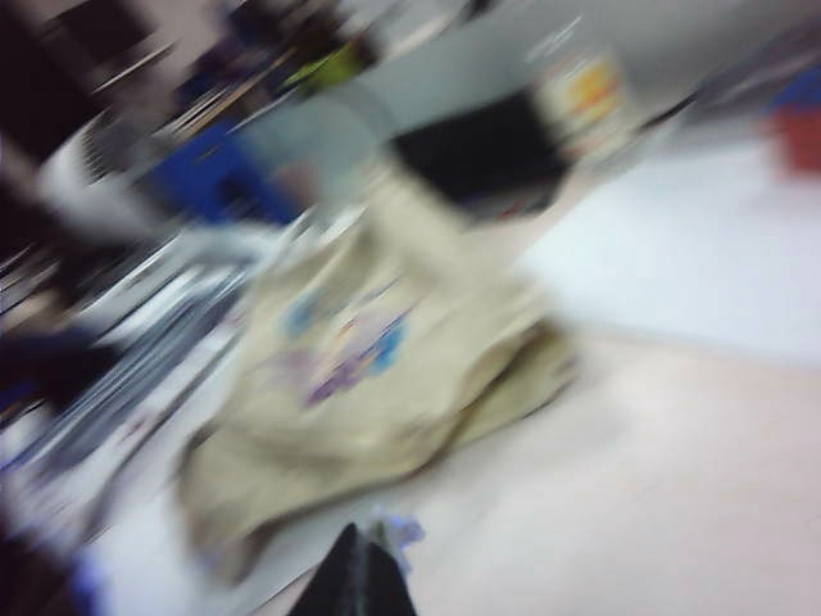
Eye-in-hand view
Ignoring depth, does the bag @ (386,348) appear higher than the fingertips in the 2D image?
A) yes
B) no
A
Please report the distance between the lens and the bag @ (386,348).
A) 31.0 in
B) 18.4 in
B
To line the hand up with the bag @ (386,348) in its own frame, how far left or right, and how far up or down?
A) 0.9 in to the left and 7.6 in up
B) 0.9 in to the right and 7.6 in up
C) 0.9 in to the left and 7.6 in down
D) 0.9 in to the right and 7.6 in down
C
